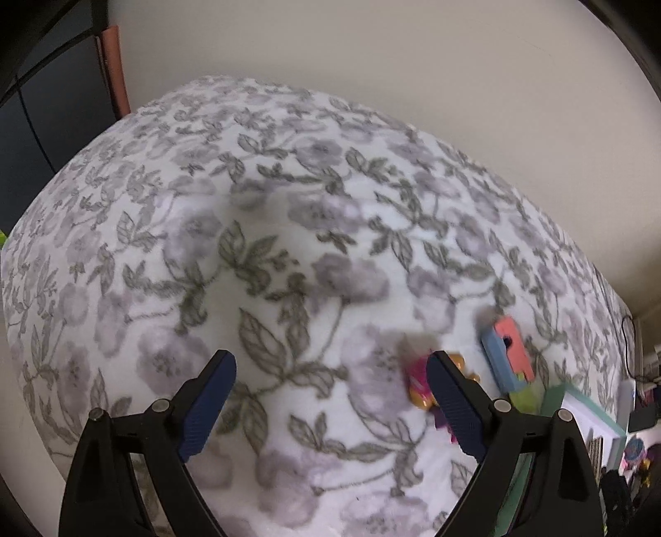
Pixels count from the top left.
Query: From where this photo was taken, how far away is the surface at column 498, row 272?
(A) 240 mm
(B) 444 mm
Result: (A)
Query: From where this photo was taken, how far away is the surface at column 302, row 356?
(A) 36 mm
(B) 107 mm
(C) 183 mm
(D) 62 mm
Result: (C)
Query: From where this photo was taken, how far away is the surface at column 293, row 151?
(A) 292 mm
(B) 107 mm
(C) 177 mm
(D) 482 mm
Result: (A)
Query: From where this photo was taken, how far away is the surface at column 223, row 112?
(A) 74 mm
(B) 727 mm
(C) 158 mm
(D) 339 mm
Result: (D)
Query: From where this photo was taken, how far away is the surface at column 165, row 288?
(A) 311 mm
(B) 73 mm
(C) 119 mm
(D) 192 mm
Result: (D)
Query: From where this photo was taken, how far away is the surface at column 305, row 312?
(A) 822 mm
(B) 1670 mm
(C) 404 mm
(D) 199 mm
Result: (D)
